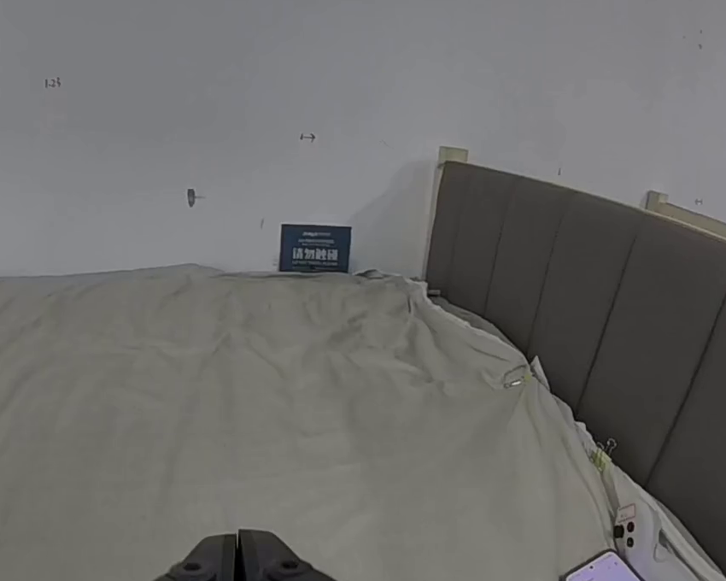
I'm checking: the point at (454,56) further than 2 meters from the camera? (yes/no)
no
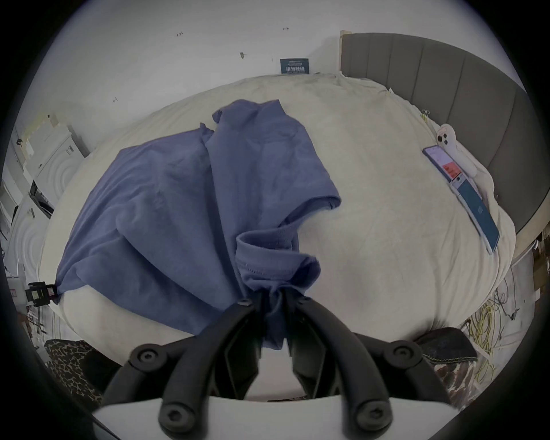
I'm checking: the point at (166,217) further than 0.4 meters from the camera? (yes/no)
no
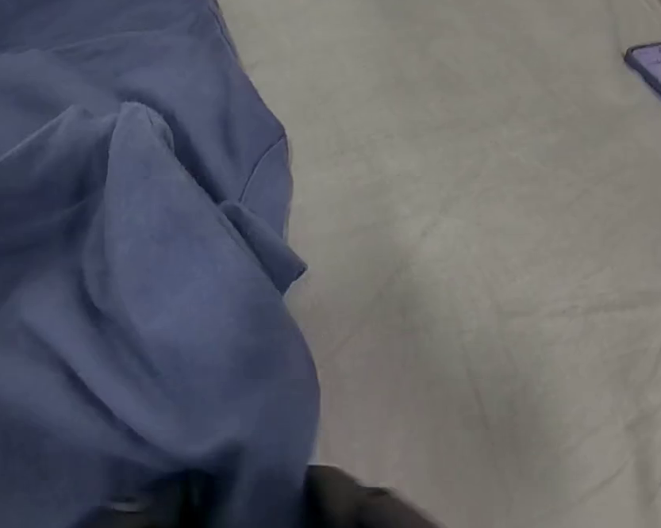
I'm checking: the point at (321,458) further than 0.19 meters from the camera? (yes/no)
no
